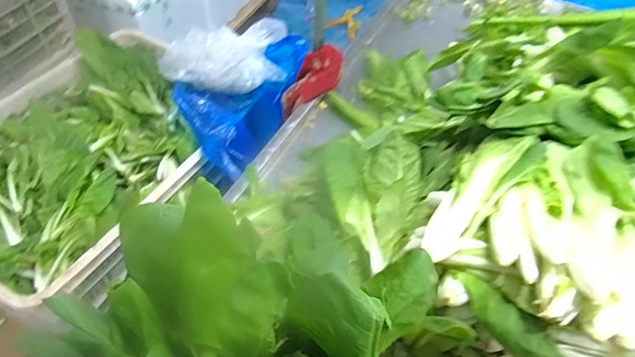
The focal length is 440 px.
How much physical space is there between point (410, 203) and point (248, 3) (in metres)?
1.766

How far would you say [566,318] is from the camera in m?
0.341

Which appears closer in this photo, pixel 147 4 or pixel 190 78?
pixel 190 78

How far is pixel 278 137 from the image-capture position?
689 mm

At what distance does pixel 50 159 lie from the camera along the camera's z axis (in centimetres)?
76.3

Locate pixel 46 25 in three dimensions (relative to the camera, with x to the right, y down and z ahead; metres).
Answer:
(-0.785, -0.443, 1.276)

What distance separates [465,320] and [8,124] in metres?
0.911

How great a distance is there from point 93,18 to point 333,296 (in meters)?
1.637

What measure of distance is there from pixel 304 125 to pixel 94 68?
52.4 cm

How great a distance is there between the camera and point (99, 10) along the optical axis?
147.1 cm

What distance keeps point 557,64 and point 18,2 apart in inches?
50.53

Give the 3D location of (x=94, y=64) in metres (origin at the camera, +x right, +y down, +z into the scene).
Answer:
(-0.474, -0.241, 0.937)

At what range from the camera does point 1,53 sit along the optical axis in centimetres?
118.2

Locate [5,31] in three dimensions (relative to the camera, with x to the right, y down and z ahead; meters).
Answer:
(-0.824, -0.387, 1.164)

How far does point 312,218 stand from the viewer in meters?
0.506

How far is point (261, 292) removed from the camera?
8.89 inches

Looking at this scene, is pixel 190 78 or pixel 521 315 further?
pixel 190 78

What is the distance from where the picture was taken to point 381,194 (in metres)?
0.555

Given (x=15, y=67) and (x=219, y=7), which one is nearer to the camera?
(x=15, y=67)

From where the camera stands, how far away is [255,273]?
0.734ft

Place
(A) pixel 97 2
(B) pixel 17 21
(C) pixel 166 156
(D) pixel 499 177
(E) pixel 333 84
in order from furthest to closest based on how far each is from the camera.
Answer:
(A) pixel 97 2, (B) pixel 17 21, (C) pixel 166 156, (E) pixel 333 84, (D) pixel 499 177

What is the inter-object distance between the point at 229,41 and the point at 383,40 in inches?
11.97

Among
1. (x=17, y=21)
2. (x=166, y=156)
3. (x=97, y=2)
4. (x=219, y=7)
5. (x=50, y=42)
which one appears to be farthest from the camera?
(x=219, y=7)
